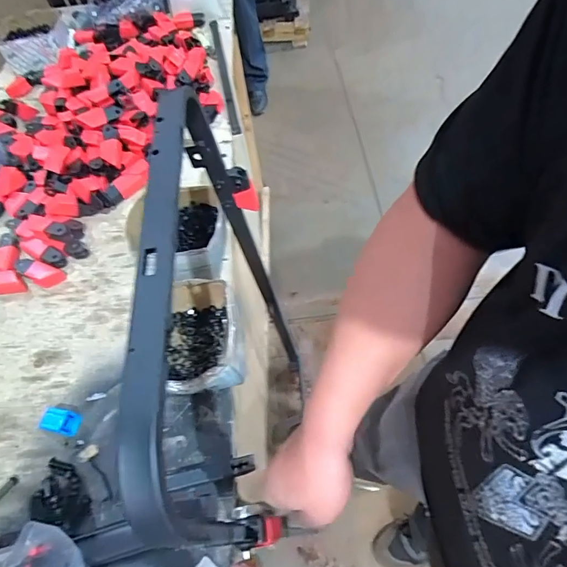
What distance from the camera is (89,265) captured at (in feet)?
2.587

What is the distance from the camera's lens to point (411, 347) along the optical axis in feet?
1.239

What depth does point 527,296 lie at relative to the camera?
0.802ft

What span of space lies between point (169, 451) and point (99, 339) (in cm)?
22.9

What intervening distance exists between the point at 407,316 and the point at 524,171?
6.06 inches

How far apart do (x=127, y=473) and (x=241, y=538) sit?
6.14 inches

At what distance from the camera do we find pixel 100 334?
703 millimetres

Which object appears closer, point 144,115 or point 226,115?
point 144,115

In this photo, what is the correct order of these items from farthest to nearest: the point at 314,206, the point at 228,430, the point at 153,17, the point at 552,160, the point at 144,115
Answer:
the point at 314,206
the point at 153,17
the point at 144,115
the point at 228,430
the point at 552,160

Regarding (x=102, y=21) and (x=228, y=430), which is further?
(x=102, y=21)

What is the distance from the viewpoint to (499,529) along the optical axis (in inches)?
10.45

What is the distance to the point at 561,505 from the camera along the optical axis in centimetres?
23.0

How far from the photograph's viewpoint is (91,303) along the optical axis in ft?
2.417

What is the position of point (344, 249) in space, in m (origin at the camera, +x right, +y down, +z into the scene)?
(0.250, -0.141, 1.727)

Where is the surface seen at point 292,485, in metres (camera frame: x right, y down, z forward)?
(0.009, 0.188, 0.400)

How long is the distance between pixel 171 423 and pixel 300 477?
275mm

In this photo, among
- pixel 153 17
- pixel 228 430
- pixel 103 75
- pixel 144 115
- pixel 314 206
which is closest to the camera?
pixel 228 430

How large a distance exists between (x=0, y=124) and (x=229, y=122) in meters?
0.597

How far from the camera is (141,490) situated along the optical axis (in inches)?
12.27

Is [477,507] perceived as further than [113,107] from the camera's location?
No

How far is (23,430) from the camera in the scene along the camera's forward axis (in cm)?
62.8

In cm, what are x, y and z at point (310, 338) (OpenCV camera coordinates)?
(9.2, 18.0, 141.5)

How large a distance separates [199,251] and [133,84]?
52.4cm
